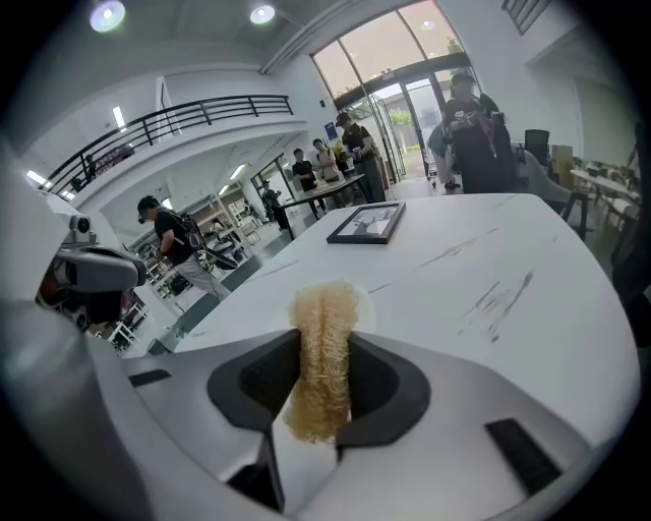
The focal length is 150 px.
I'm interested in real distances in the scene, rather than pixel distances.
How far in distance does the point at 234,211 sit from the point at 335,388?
608.3cm

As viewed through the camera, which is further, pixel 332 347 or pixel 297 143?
pixel 297 143

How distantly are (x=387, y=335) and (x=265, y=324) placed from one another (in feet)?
0.61

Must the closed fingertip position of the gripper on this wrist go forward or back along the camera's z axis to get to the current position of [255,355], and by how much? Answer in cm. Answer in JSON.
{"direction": "back", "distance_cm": 4.3}

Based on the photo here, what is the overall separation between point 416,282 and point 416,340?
83 millimetres

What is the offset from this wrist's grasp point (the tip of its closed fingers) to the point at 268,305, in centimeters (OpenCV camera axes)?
(-9.6, 4.0, 16.5)

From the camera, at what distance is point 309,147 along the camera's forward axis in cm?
424.2

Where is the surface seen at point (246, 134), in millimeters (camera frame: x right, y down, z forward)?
(-1728, -2755, 2741)

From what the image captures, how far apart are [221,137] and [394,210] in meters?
3.80

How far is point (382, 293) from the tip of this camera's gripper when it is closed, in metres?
0.13

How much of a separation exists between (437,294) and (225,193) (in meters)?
6.20

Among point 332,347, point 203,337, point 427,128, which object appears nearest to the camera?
point 332,347

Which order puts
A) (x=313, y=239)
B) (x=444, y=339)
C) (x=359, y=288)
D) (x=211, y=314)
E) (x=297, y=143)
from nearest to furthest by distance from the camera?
(x=444, y=339)
(x=359, y=288)
(x=211, y=314)
(x=313, y=239)
(x=297, y=143)

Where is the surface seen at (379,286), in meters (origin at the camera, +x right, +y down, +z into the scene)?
(0.082, 0.044, 0.210)

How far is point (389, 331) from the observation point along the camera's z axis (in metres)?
0.15

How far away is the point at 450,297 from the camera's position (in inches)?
5.77

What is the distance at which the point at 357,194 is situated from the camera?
3.80 metres

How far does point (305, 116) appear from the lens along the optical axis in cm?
366.6

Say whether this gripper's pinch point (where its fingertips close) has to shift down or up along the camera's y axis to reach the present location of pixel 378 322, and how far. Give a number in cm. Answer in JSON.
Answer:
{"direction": "down", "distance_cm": 2.4}

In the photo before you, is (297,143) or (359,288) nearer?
(359,288)

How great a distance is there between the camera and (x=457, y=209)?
0.28m

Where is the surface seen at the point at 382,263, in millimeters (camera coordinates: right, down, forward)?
(101, 12, 247)

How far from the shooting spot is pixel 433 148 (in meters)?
1.91

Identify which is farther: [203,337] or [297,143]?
[297,143]

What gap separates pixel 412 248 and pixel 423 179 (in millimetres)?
4181

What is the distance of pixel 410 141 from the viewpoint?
3006 millimetres

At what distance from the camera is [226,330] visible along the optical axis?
0.825ft
